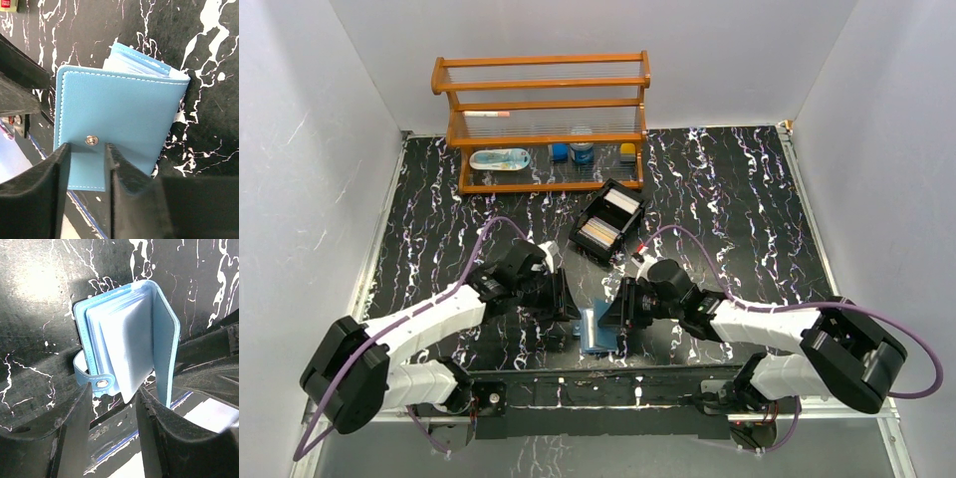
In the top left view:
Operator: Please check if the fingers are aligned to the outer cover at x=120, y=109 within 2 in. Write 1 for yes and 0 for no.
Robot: 1
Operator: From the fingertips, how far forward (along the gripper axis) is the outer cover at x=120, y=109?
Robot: It's 14 mm.
